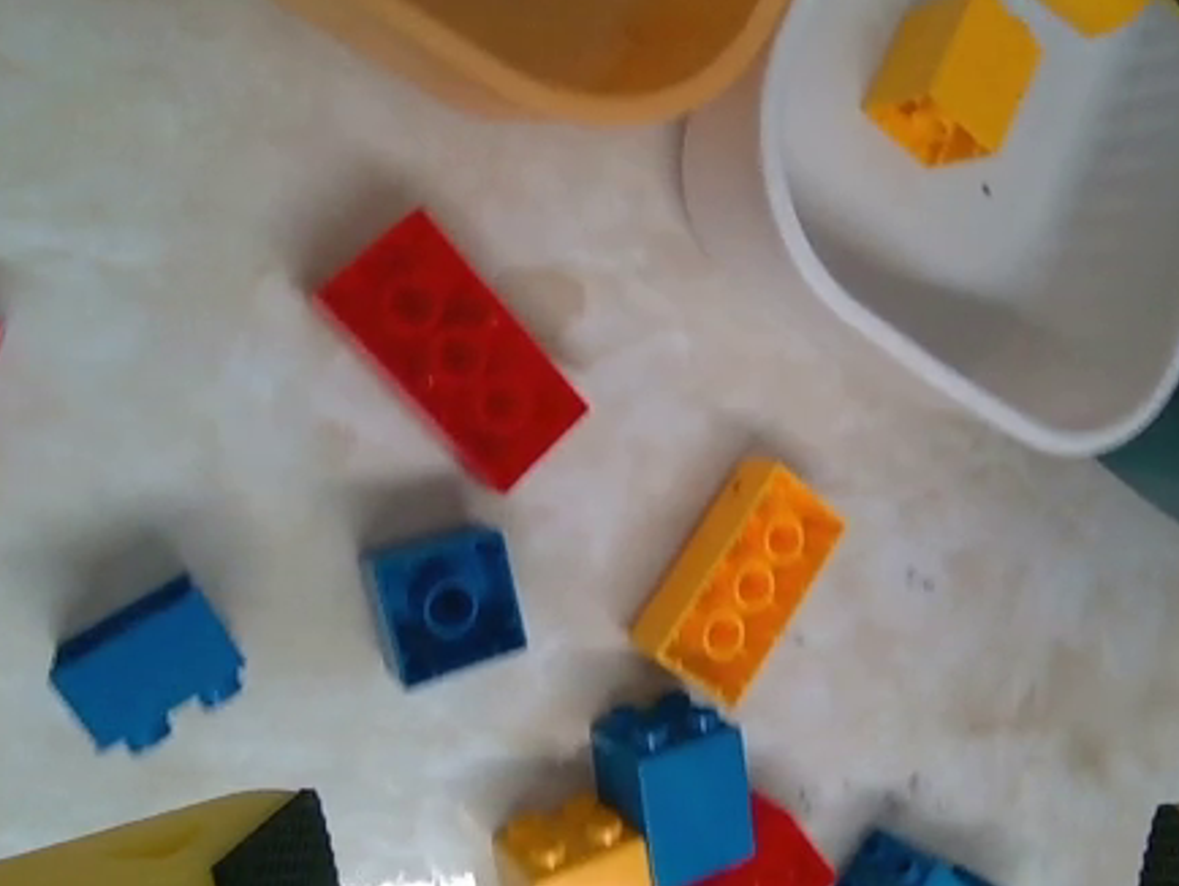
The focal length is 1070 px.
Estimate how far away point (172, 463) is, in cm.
24.3
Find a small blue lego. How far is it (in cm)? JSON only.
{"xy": [672, 765], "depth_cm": 28.1}
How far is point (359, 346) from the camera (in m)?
0.24
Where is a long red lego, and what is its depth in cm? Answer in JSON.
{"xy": [411, 303], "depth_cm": 24.8}
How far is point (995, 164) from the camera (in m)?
0.36
